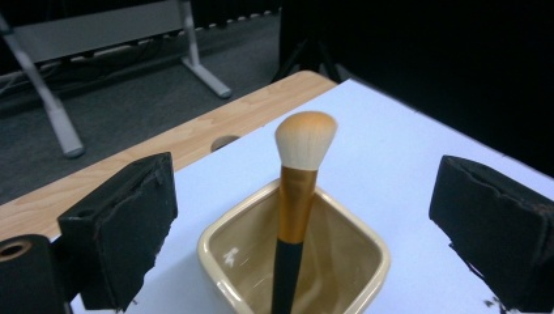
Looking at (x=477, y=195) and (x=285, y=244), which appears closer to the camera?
(x=477, y=195)

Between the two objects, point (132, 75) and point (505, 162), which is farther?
point (132, 75)

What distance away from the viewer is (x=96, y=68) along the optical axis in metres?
1.686

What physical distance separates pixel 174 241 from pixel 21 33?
57.12 inches

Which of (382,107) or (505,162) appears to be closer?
(505,162)

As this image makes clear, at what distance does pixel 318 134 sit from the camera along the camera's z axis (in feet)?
0.500

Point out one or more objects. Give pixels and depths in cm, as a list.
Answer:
- upright brush (297, 196): 16.4 cm
- cup (366, 253): 16.1 cm

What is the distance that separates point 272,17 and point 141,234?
2668 millimetres

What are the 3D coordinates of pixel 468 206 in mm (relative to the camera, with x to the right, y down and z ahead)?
(53, 13, 78)

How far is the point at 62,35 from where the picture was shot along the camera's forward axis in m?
1.264

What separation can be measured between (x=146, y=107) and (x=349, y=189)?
141.3 centimetres

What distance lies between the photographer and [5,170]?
1.150 m

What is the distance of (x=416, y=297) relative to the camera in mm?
241

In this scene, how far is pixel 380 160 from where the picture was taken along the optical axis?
0.357 meters

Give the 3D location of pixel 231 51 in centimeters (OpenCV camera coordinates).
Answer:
(-31.4, -73.5, 196.9)

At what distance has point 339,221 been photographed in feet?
0.560

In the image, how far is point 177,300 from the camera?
23.0 centimetres

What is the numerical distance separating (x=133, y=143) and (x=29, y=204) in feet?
3.471
